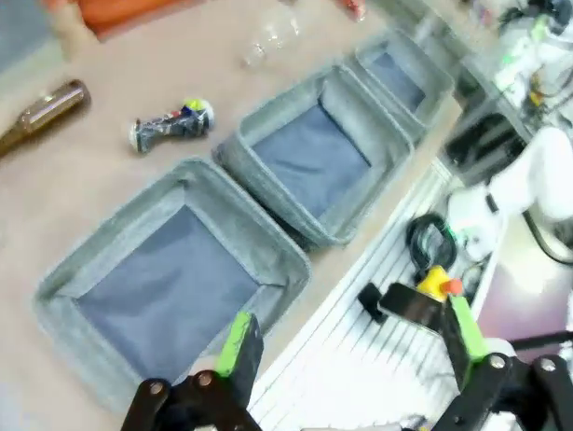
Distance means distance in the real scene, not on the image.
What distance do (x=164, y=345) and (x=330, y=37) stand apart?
736 mm

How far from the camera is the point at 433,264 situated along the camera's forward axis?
31.09 inches

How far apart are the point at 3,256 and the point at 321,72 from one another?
573 mm

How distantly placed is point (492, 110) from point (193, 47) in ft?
5.317

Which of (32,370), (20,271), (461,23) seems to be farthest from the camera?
(461,23)

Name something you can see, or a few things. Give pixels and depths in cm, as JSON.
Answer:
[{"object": "black can", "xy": [169, 124], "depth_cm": 45.5}, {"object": "Can basket", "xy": [402, 74], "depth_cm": 79.1}]

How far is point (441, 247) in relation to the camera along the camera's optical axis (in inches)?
32.40

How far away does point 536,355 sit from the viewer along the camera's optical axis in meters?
0.712

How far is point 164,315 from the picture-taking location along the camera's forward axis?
15.81 inches

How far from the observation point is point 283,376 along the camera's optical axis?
576mm

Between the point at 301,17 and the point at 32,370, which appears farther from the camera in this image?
the point at 301,17

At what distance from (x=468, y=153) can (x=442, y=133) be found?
1521mm

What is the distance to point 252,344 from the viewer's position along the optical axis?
0.127m

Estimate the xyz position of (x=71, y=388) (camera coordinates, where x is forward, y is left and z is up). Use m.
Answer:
(0.323, 0.272, -0.215)

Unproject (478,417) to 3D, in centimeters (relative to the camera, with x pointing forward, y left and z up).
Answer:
(6.3, -4.8, -5.0)

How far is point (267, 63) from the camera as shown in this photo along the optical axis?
62.6cm

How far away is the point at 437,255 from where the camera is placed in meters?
0.812

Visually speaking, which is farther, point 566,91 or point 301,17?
point 566,91
